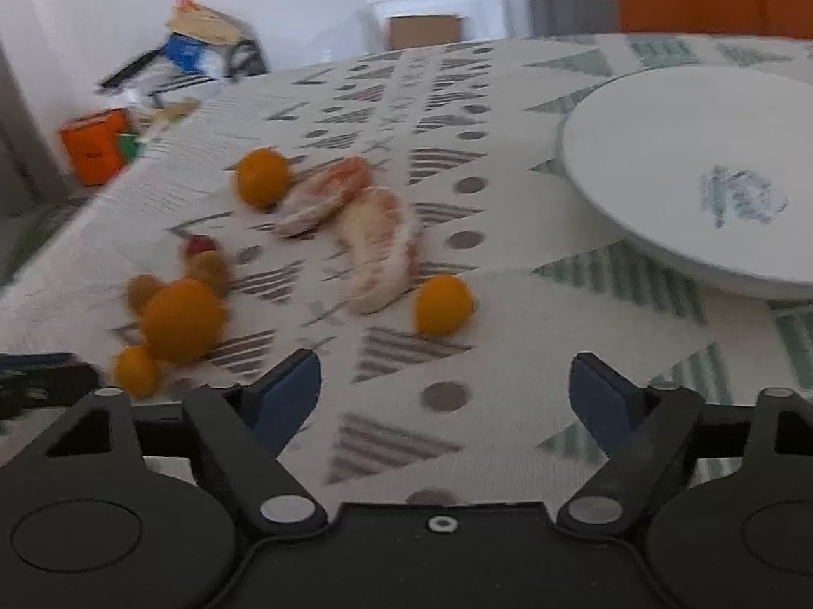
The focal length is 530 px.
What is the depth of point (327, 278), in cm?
26.6
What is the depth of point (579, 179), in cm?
23.7
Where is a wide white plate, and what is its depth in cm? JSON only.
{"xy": [757, 183], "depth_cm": 25.5}
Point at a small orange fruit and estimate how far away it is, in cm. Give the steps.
Location: (445, 303)
Opposite edges: (444, 274), (444, 336)
Size in the image = 336 − 274 = 62 px
Real size ≈ 2.6 cm
Distance from the camera = focal length × real size / size in the image = 530 × 2.6 / 62 = 22.2 cm
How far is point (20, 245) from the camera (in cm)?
195.0
